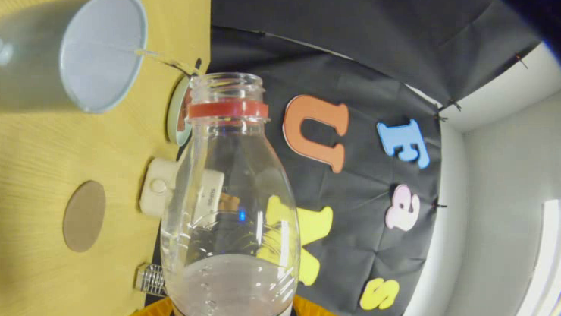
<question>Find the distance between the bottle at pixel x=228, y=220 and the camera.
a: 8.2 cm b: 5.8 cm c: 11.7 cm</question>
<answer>a</answer>
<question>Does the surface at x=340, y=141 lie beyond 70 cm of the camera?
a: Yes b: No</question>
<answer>a</answer>
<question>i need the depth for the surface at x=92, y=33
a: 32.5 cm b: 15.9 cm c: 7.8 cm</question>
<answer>c</answer>
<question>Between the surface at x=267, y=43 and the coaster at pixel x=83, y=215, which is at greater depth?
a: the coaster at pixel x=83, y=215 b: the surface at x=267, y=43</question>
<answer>b</answer>
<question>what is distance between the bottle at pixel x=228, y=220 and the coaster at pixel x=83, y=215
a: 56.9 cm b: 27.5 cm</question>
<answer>b</answer>
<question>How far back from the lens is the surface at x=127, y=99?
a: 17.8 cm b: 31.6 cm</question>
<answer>b</answer>
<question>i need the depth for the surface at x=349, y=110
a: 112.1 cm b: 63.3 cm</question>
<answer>a</answer>
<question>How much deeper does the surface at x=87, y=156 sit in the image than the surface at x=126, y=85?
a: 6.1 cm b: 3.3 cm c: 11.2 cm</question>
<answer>c</answer>
